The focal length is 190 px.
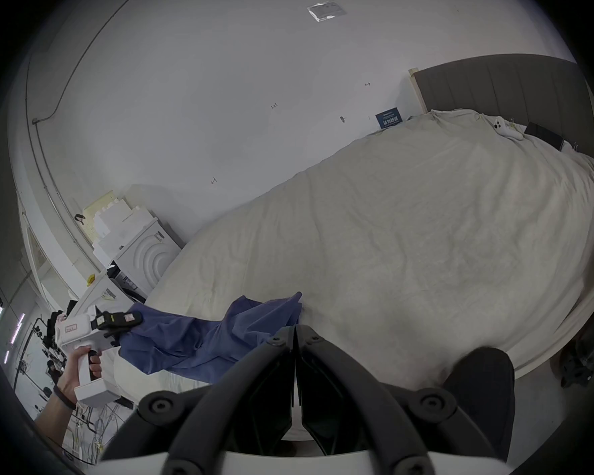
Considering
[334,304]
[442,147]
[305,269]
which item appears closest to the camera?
[334,304]

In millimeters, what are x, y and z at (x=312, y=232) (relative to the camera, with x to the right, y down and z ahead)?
(41, -12, 493)

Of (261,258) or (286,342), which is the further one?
(261,258)

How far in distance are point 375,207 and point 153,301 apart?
1.06 m

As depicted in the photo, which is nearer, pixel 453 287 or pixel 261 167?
pixel 453 287

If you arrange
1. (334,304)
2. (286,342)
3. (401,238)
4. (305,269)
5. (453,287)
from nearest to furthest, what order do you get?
(286,342)
(453,287)
(334,304)
(401,238)
(305,269)

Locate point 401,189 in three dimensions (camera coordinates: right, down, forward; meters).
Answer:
(0.267, -0.127, 0.435)

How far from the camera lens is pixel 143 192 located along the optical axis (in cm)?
128.5

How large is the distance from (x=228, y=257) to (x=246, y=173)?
2.627 feet

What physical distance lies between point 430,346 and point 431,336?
0.01m

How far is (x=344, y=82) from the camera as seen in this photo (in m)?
0.93

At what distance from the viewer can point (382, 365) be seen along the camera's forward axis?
183 mm

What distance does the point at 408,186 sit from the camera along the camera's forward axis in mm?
426

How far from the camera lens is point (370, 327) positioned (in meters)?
0.23

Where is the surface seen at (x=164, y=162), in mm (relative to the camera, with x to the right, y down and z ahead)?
(-1029, -590, 1177)

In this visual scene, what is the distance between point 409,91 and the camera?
0.91m

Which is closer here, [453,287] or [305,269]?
[453,287]

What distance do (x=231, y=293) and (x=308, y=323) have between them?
0.855 feet

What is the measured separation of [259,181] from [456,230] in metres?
1.22

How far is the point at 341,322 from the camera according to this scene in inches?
10.32

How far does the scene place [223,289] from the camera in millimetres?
501

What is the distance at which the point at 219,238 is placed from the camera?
0.92 meters

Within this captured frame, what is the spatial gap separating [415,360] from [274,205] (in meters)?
0.78
